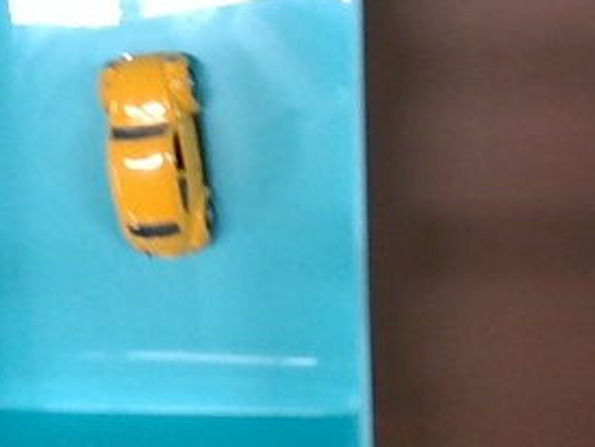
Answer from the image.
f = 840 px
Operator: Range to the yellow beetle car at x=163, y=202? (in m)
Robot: 0.425 m
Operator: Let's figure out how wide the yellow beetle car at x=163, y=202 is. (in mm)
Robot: 46 mm
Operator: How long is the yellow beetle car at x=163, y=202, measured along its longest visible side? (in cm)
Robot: 10.5 cm
